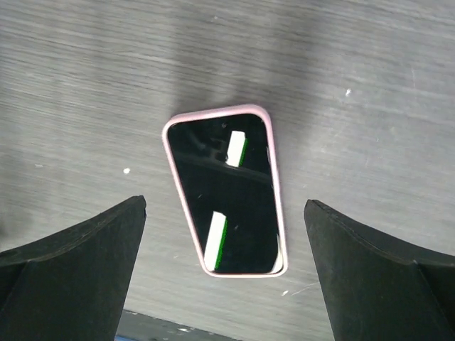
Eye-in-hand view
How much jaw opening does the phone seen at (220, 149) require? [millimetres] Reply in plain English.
The breadth of the phone seen at (220, 149) is about 77mm.

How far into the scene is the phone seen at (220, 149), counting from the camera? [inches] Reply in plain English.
The range from the camera to the phone seen at (220, 149) is 7.6in.

